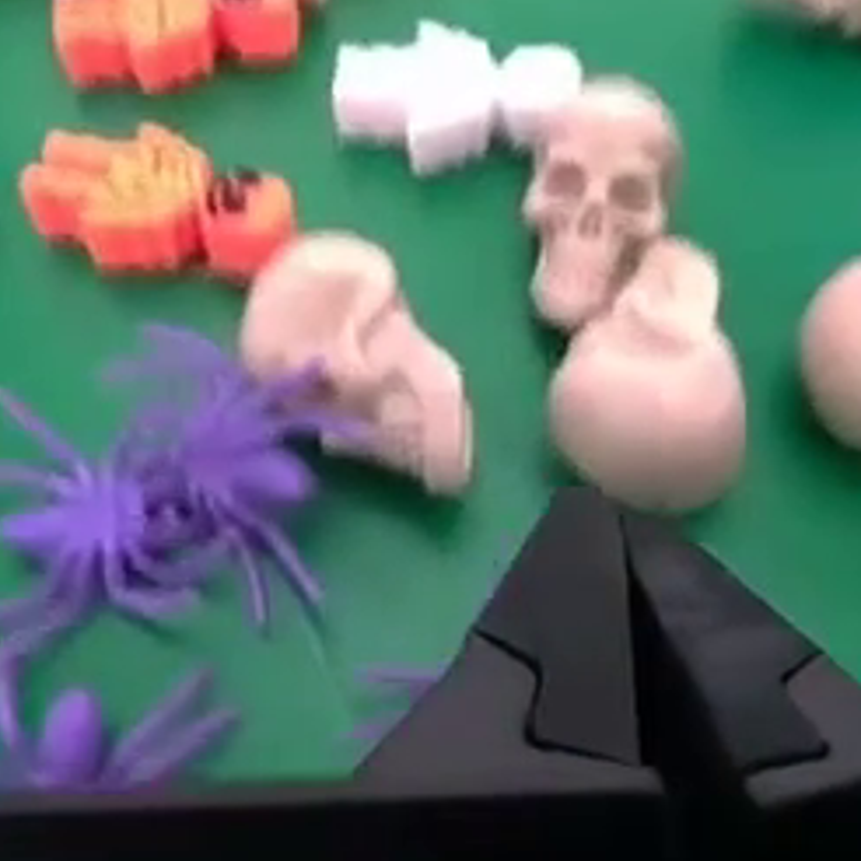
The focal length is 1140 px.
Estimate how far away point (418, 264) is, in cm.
15.5
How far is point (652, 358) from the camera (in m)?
0.13
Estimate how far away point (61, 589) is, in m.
0.12
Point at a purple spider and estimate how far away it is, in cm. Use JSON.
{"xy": [68, 757], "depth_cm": 11.2}
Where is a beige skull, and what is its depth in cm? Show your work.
Position in the image: (327, 306)
Endpoints: (271, 264), (471, 464)
Apparent size = √((471 − 271)² + (464 − 264)²) = 283 px
True size ≈ 3.2 cm
Distance = focal length × true size / apparent size = 1140 × 3.2 / 283 = 12.9 cm
